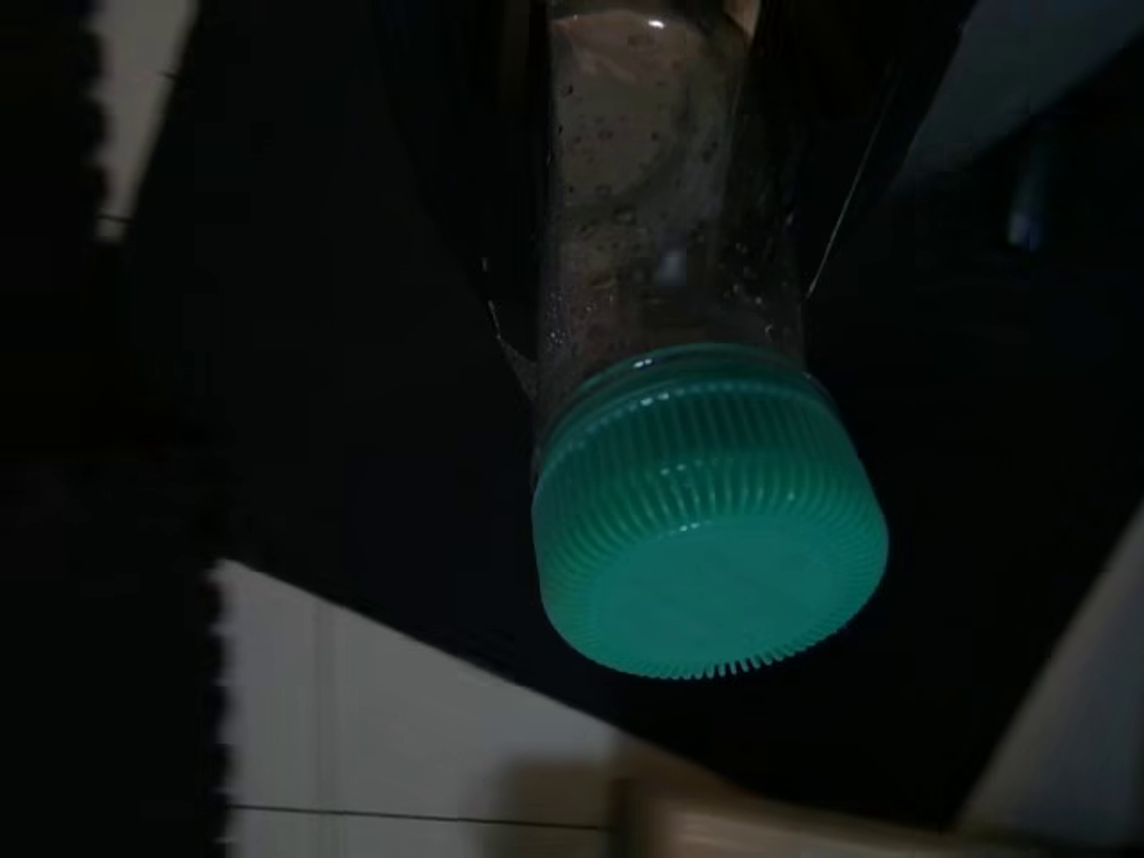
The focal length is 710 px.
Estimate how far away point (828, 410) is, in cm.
6.5
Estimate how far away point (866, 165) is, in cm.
7.0
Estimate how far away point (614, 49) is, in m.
0.072
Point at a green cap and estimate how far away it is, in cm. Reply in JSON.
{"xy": [708, 526], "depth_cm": 5.9}
